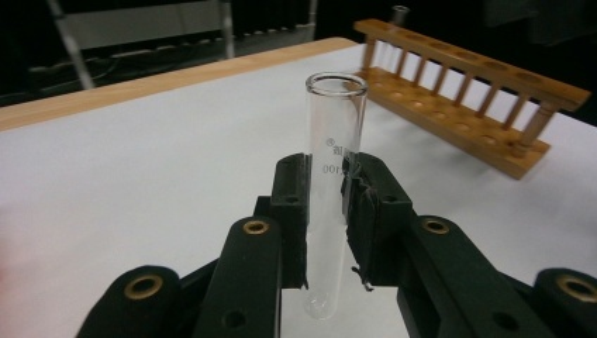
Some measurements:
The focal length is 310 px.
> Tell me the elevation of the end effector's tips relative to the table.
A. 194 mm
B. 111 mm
B.
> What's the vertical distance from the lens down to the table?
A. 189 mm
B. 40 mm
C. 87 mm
A.
